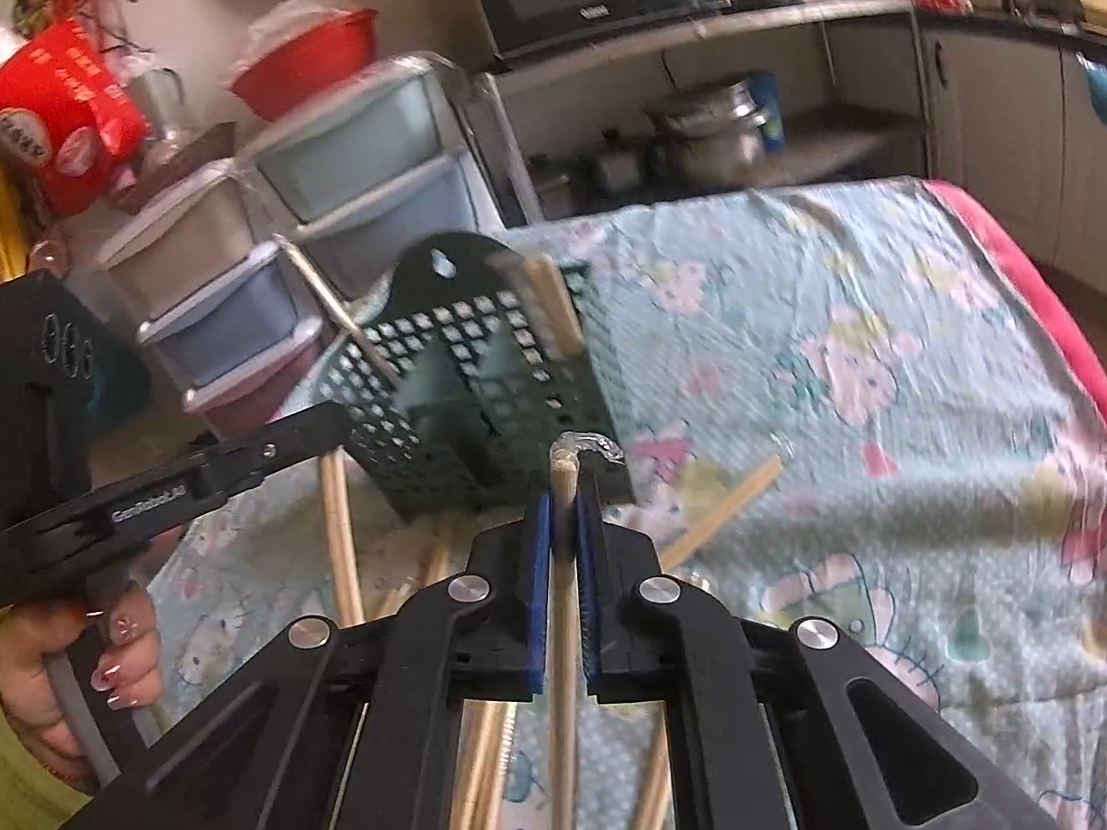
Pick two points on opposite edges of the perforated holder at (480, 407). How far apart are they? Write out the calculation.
Actual size ≈ 15.3 cm
Opposite edges: (400, 258), (539, 467)
Size in pixels = √((539 − 400)² + (467 − 258)²) = 251 px
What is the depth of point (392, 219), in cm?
76.3
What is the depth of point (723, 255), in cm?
48.4
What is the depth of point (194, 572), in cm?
35.4
